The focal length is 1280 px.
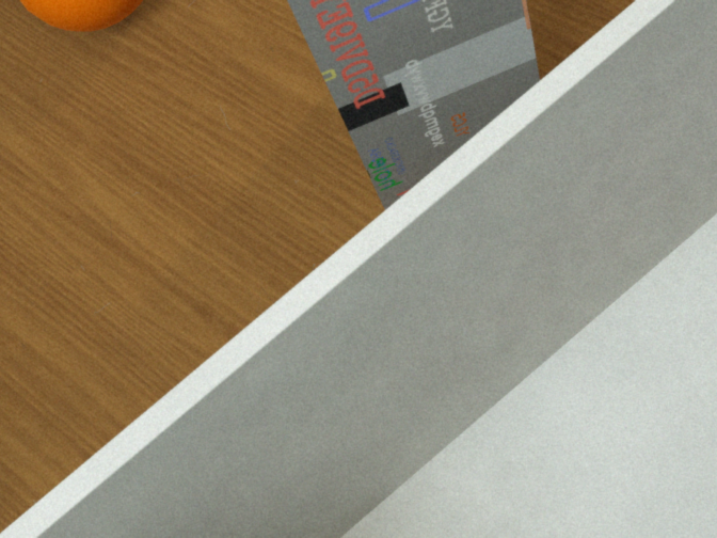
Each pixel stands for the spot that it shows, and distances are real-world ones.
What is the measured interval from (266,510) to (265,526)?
0.038ft

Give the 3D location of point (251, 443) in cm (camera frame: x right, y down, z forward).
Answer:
(-3.0, 4.9, 35.7)

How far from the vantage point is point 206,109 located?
557mm

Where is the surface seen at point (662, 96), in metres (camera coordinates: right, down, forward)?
(0.088, -0.050, 0.372)

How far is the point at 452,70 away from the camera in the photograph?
0.44 meters

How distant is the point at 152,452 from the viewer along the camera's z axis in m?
0.32

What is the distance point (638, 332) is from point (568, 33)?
0.14m

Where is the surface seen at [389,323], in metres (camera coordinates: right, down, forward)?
(0.009, 0.016, 0.361)

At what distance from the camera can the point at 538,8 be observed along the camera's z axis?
0.54 meters

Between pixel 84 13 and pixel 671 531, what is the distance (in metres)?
0.32

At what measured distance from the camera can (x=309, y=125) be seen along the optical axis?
1.779 feet

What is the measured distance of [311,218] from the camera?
0.53 metres

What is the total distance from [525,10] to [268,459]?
0.17 m

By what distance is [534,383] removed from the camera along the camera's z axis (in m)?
0.47

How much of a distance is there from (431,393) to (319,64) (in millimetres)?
114

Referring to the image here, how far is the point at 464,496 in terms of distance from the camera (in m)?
0.46

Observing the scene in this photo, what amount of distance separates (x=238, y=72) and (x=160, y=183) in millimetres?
61

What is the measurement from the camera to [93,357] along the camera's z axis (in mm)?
522
